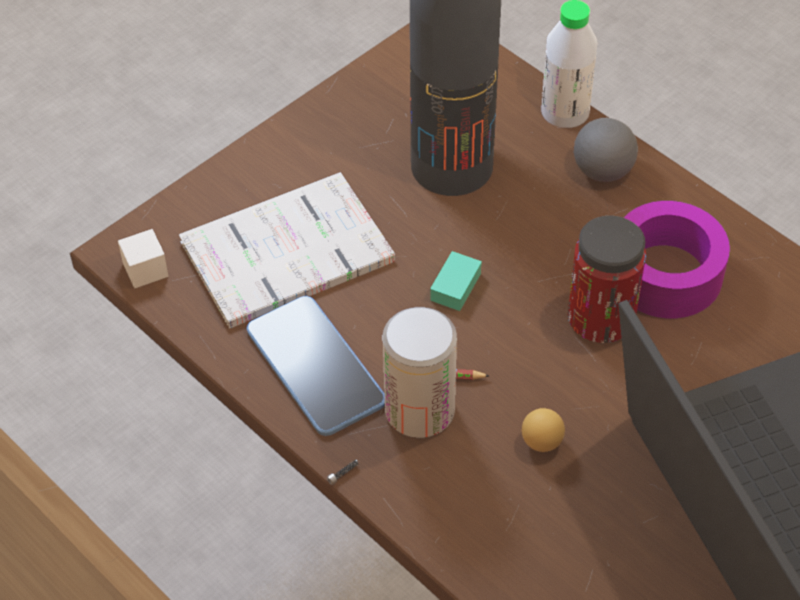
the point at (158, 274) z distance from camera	5.4 feet
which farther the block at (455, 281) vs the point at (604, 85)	the point at (604, 85)
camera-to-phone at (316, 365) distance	5.1 feet
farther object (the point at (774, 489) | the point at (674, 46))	the point at (674, 46)
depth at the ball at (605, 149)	5.5 feet
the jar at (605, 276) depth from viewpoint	4.9 feet
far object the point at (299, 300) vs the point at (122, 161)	the point at (122, 161)
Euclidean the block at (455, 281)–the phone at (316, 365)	0.5 feet
